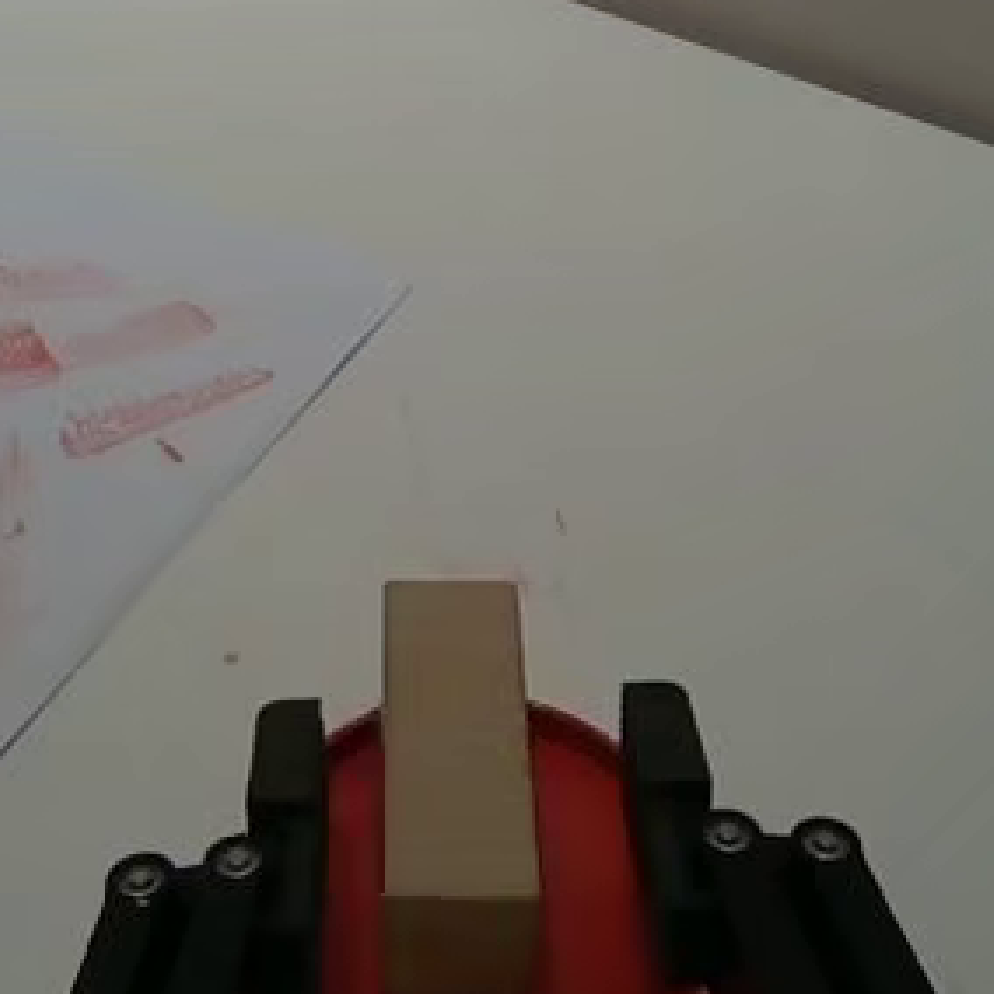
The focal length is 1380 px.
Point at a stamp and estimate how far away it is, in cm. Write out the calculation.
Pixel: (456, 778)
Opposite edges: (386, 796), (533, 796)
Size in pixels = 533 − 386 = 147 px
Actual size ≈ 1.6 cm
Distance from the camera = focal length × actual size / size in pixels = 1380 × 1.6 / 147 = 15.0 cm
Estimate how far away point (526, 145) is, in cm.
34.4
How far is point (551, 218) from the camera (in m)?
0.324
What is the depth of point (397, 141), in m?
0.343
